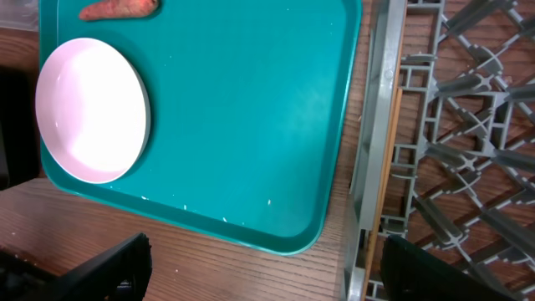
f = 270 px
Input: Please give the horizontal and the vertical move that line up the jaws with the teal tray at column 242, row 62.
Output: 2.6 centimetres left and 3.4 centimetres up
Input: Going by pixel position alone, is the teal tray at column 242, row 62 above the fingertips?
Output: Yes
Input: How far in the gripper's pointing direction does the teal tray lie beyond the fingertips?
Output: About 24.2 centimetres
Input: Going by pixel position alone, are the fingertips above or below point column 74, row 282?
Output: Above
